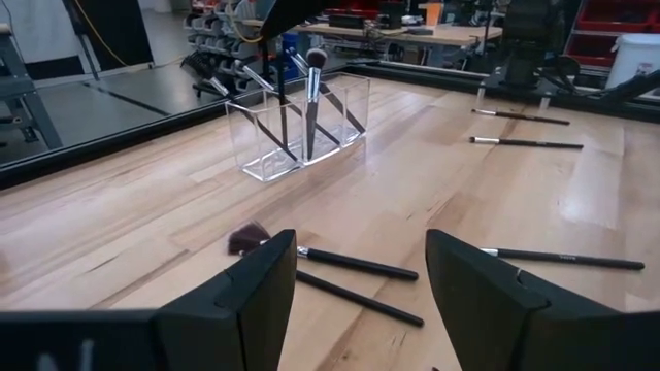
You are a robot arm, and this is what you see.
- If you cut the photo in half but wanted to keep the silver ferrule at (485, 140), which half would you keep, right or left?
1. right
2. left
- 1
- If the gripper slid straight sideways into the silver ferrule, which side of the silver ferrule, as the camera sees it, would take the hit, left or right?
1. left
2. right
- 1
